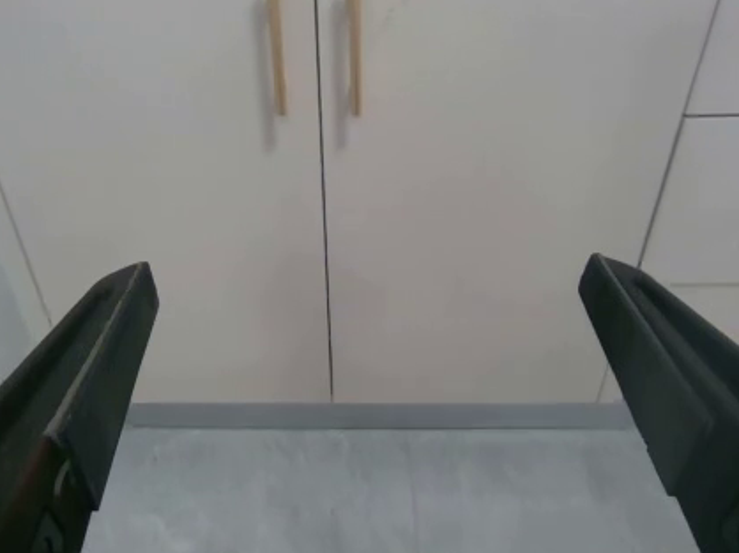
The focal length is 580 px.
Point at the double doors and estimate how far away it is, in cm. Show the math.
Pixel: (508, 189)
Edges: (4, 190), (656, 190)
Size in pixels = 656 − 4 = 652 px
Real size ≈ 81.4 cm
Distance = focal length × real size / size in pixels = 580 × 81.4 / 652 = 72.4 cm
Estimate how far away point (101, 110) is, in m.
0.66
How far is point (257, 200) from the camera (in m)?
0.72
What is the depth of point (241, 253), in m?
0.77
